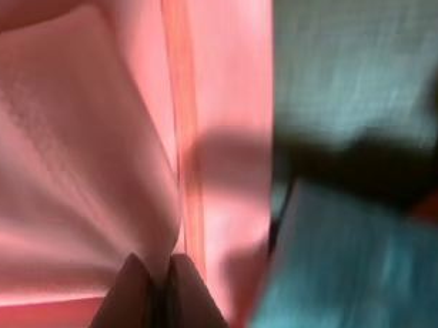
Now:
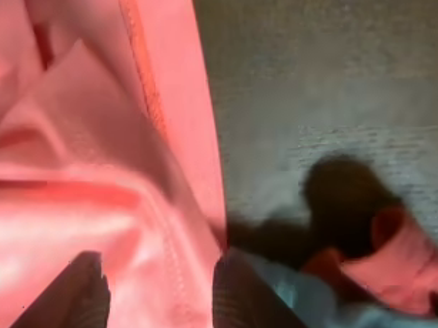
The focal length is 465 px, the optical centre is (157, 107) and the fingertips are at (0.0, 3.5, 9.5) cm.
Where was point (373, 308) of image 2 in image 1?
out of view
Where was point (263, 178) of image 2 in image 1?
[364, 70]
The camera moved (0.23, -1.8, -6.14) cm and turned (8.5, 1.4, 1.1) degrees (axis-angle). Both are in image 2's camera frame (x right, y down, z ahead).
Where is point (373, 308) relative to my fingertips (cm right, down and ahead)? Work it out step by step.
Match in image 1: out of view, so can't triangulate
Estimated depth ≈ 13.3 cm
Right of the camera = (x - centre x) · depth / focal length = (373 - 157) · 13.3 / 465 = 6.2 cm
Down from the camera = (y - centre y) · depth / focal length = (308 - 107) · 13.3 / 465 = 5.7 cm
From the fingertips = (right, down, depth) - fingertips = (6.2, 5.7, 13.3) - (0.0, 3.5, 9.5) = (6.2, 2.2, 3.8) cm
If I closed now, would that point be between the fingertips? no
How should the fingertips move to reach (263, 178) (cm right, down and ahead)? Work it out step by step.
Match in image 1: (364, 70)
Lens distortion: small
With the camera's turn undone = (364, 70) rotated by (-8.5, -1.4, -1.1) degrees = (350, 135)
Shift in x = 350 - 263 = 87 px
Pixels from centre = 350 - 157 = 193 px
Depth = (focal length · move right - pixels from centre · move ahead) / shift = (465 · 0.23 - 193 · (-6.14)) / 87 = (106.95 - (-1185.02)) / 87 = 1291.97 / 87 = 14.9 cm
Right of the camera = (x - centre x) · depth / focal length = (263 - 157) · 14.9 / 465 = 3.4 cm
Down from the camera = (y - centre y) · depth / focal length = (178 - 107) · 14.9 / 465 = 2.3 cm
From the fingertips = (right, down, depth) - fingertips = (3.4, 2.3, 14.9) - (0.0, 3.5, 9.5) = (3.4, -1.2, 5.4) cm
If I closed now, would that point be between the fingertips? no
